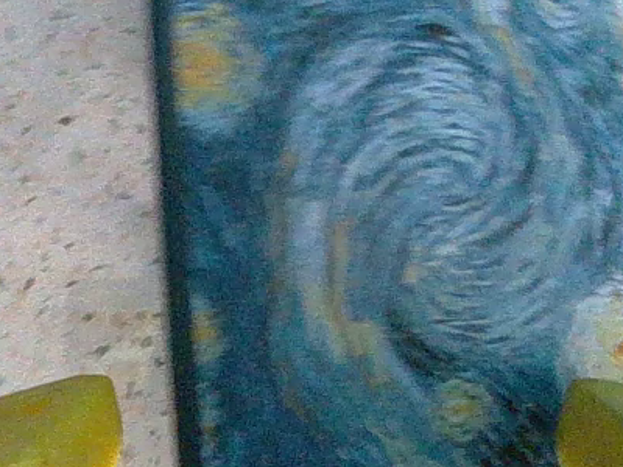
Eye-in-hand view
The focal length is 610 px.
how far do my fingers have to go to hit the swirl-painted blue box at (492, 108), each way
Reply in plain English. The end effector reaches the swirl-painted blue box with its fingertips after moving 23 mm to the right, 42 mm up and 19 mm forward.
